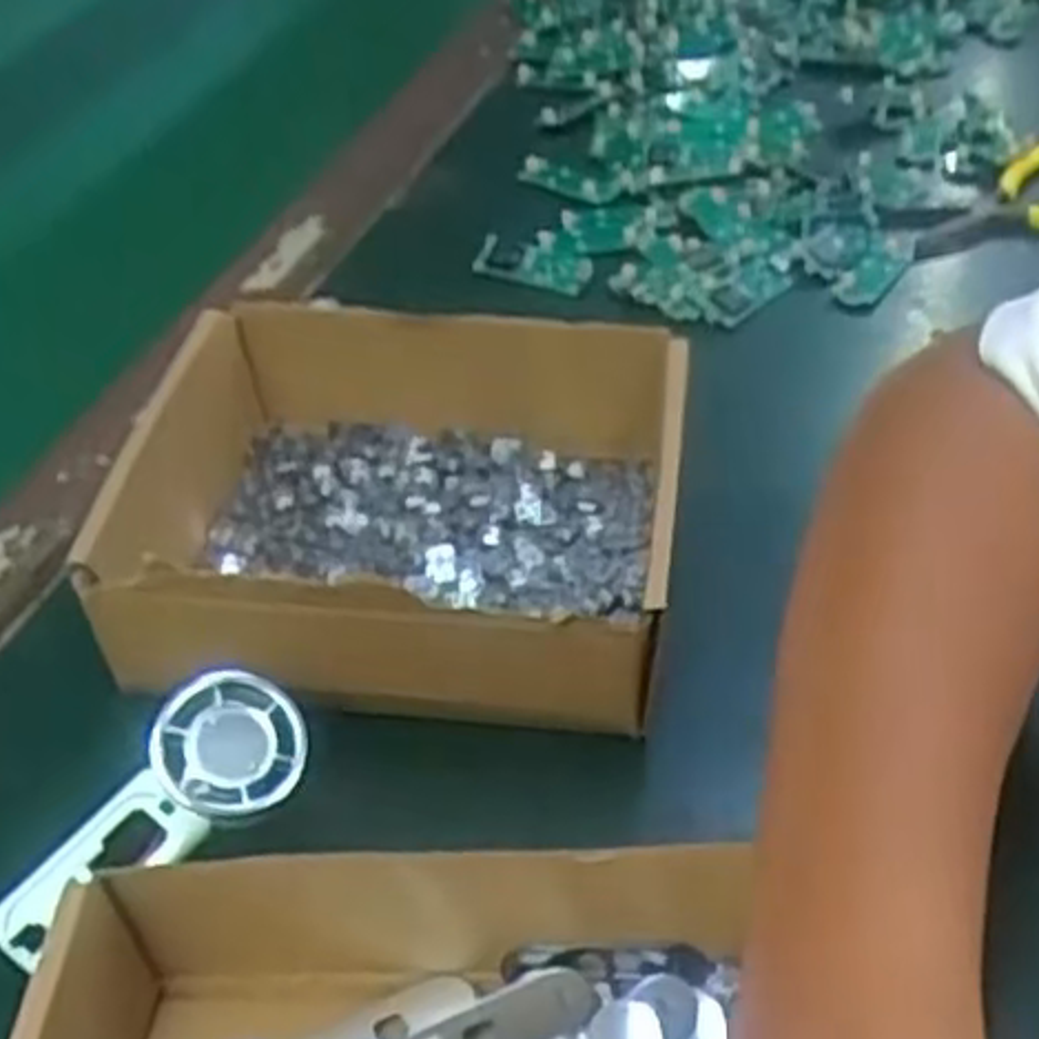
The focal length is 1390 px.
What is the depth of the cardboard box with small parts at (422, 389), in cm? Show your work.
Opposite edges: (73, 543), (674, 539)
Actual span ~ 19.0 cm
Span in the image = sqrt((674 - 73)**2 + (543 - 539)**2) = 601 px
Distance from the camera = focal length * actual span / span in the image = 1390 * 19.0 / 601 = 43.9 cm
